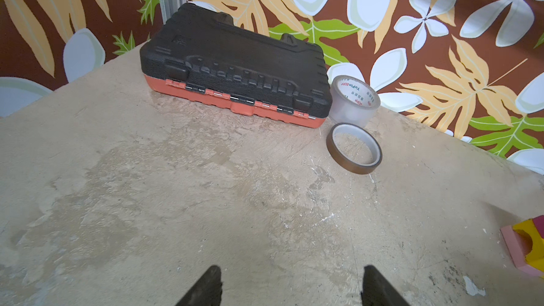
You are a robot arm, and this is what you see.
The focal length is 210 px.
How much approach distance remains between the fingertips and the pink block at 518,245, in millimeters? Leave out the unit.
151

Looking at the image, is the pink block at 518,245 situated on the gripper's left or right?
right

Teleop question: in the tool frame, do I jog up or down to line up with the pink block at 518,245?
down

